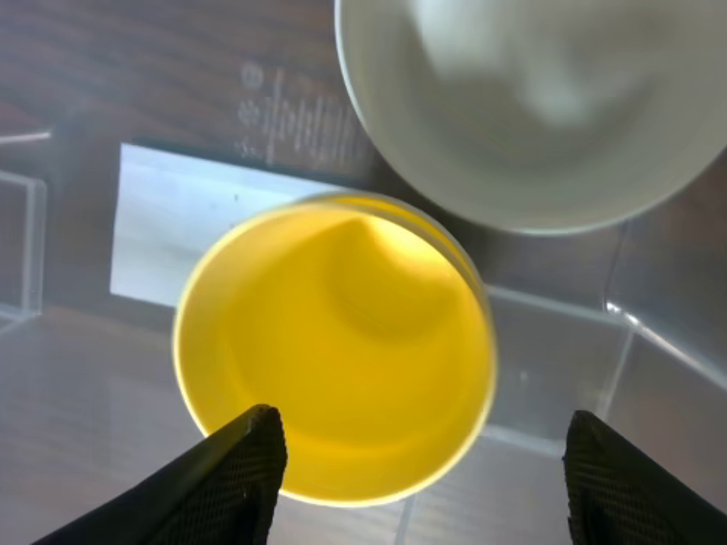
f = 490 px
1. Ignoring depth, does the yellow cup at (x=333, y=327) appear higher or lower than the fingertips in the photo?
higher
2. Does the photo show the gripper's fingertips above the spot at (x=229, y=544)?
yes
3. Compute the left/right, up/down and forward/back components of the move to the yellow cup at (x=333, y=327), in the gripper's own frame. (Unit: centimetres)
3.6 left, 3.6 down and 10.5 forward
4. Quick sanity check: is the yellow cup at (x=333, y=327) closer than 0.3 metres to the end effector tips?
yes
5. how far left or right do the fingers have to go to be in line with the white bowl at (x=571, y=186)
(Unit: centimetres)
5.2 right
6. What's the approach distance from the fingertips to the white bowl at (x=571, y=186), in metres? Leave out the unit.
0.092
